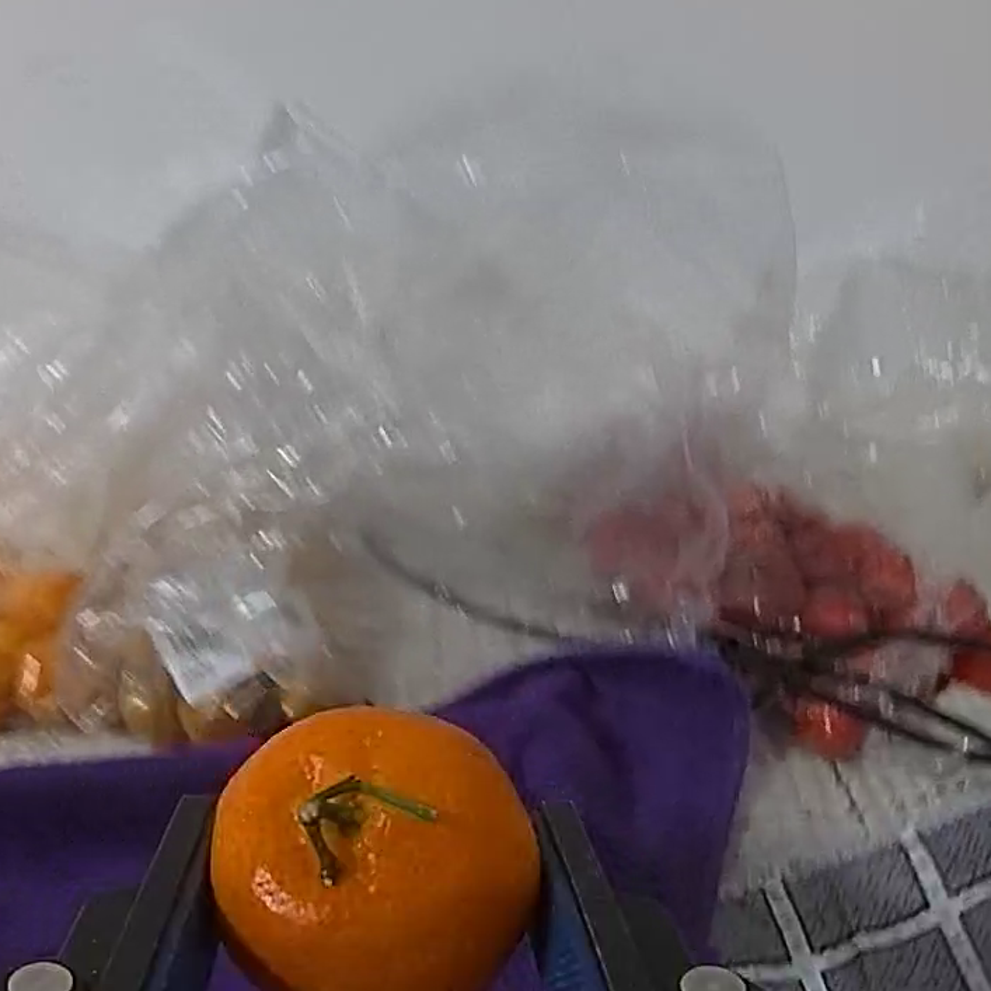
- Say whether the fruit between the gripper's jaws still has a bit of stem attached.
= Yes, it does
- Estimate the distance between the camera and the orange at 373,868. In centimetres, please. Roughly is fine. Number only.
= 9
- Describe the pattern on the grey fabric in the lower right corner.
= A grid of pale lines
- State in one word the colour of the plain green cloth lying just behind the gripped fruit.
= Purple
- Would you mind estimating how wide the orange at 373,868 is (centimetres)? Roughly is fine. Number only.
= 4
